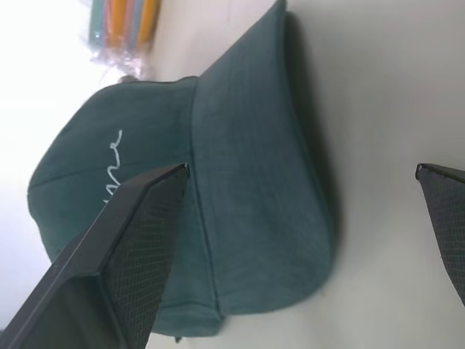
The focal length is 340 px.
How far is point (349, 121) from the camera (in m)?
0.14
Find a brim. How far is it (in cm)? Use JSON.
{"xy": [268, 220], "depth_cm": 14.5}
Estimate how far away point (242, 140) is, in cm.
14.8
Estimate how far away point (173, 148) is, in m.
0.18
